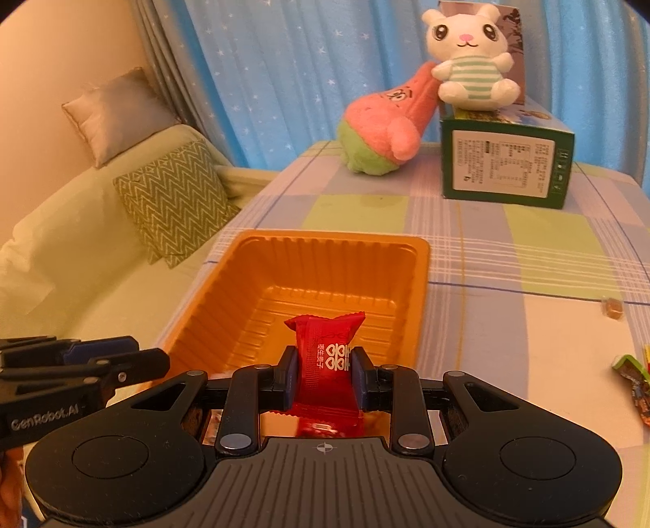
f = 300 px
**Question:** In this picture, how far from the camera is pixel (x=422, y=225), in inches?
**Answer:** 15.5 in.

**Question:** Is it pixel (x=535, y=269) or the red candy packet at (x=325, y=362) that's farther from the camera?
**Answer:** Pixel (x=535, y=269).

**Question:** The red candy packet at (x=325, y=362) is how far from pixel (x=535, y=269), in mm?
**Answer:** 304 mm.

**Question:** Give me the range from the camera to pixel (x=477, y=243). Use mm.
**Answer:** 349 mm.

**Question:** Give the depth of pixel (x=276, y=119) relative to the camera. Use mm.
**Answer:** 1055 mm.

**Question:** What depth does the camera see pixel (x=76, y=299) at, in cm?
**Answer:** 93.0 cm.

